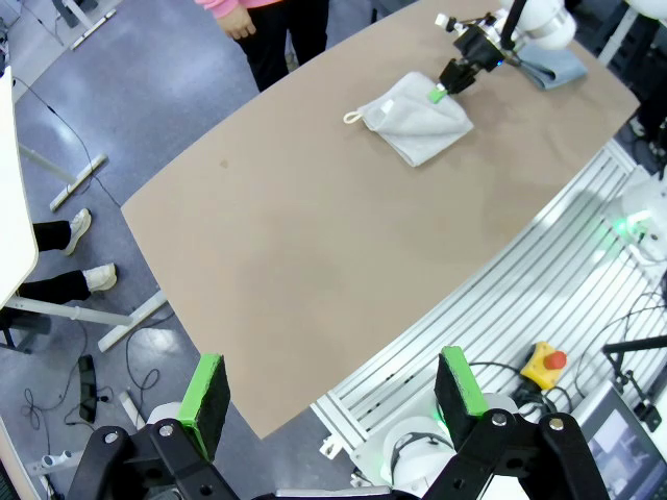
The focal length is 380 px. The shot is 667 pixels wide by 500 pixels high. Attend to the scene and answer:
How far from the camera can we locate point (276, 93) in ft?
2.627

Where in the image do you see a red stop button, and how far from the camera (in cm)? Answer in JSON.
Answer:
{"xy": [543, 364], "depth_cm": 65.9}

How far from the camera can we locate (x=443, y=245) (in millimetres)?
673

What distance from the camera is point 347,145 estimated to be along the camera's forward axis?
0.745 metres

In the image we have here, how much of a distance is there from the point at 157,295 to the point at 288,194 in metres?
1.200

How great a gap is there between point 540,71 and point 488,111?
0.196 metres

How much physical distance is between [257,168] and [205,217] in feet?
0.482

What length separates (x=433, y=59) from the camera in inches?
30.52

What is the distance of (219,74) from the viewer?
6.377ft

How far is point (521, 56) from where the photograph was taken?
2.408 ft

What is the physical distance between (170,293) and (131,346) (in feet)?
3.871

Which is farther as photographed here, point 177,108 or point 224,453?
point 177,108

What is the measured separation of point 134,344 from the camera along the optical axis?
163.3cm

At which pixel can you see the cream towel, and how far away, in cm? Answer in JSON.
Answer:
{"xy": [417, 121], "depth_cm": 70.4}

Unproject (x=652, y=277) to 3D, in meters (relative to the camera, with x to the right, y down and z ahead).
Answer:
(0.812, 0.052, 0.713)

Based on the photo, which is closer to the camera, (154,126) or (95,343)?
(95,343)

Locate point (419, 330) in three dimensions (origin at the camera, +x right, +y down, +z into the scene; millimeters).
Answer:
(183, 155, 775)

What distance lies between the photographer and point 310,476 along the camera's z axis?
1418mm

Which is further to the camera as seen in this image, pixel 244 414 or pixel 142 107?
pixel 142 107
